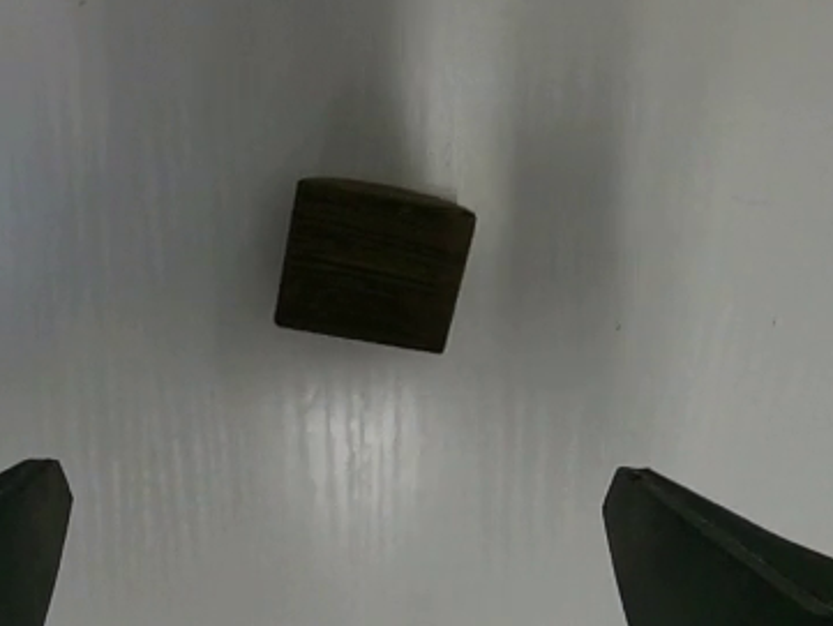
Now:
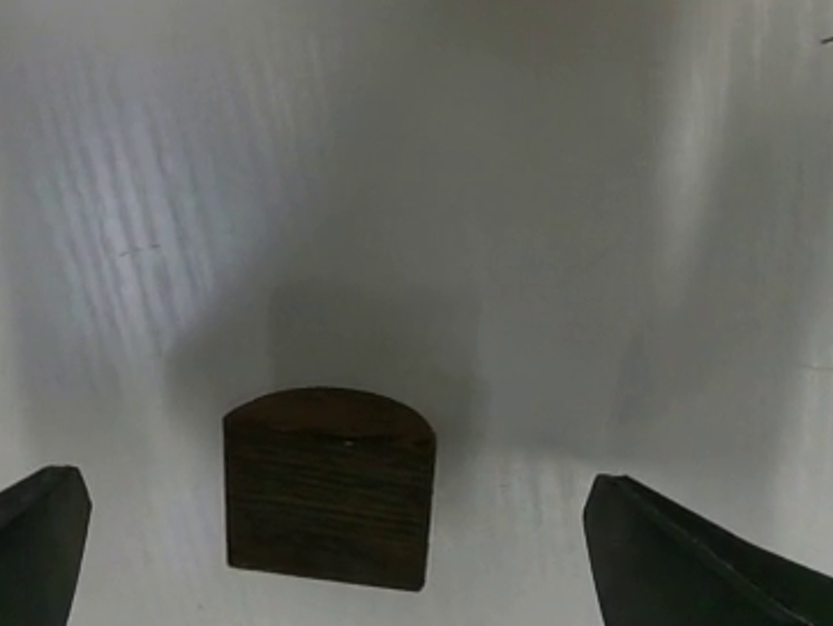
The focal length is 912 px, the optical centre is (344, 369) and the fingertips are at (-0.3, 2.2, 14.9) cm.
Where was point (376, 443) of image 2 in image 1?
[427, 213]
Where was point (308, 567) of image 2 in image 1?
[346, 326]
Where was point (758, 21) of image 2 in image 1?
out of view
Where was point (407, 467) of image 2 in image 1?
[450, 234]
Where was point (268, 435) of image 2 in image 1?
[336, 196]
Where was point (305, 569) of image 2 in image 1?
[343, 328]
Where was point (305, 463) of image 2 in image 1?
[363, 225]
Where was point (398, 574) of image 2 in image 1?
[426, 333]
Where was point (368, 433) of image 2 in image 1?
[420, 203]
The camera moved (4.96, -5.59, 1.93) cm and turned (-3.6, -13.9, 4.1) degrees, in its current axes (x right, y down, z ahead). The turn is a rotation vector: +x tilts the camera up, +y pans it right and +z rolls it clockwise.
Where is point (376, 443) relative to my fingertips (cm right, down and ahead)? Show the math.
Same point in image 1: (427, 213)
Lens distortion: small
Without the rotation = (427, 213) rotated by (3.6, 13.9, -4.1) degrees = (648, 129)
Shift in y = 129 - 443 = -314 px
Pixels from centre = 129 - 369 = -240 px
Depth = (focal length * move down - pixels from centre * move ahead) / shift = (912 * (-5.59) - (-240) * 1.93) / (-314) = (-5098.08 - (-463.2)) / (-314) = -4634.88 / (-314) = 14.8 cm
Right of the camera = (x - centre x) * depth / focal length = (376 - 344) * 14.8 / 912 = 0.5 cm
Down from the camera = (y - centre y) * depth / focal length = (443 - 369) * 14.8 / 912 = 1.2 cm
From the fingertips = (right, down, depth) - fingertips = (0.5, 1.2, 14.8) - (-0.3, 2.2, 14.9) = (0.8, -1.0, -0.1) cm
Between the fingers? maybe
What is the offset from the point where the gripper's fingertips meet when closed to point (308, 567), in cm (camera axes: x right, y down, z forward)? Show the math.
Same point in image 1: (346, 326)
Lens distortion: small
Without the rotation = (346, 326) rotated by (3.6, 13.9, -4.1) degrees = (567, 258)
Shift in y = 258 - 567 = -309 px
Pixels from centre = 258 - 369 = -111 px
Depth = (focal length * move down - pixels from centre * move ahead) / shift = (912 * (-5.59) - (-111) * 1.93) / (-309) = (-5098.08 - (-214.23)) / (-309) = -4883.85 / (-309) = 15.8 cm
Right of the camera = (x - centre x) * depth / focal length = (308 - 344) * 15.8 / 912 = -0.6 cm
Down from the camera = (y - centre y) * depth / focal length = (567 - 369) * 15.8 / 912 = 3.4 cm
From the fingertips = (right, down, depth) - fingertips = (-0.6, 3.4, 15.8) - (-0.3, 2.2, 14.9) = (-0.3, 1.2, 0.9) cm
Between the fingers? maybe
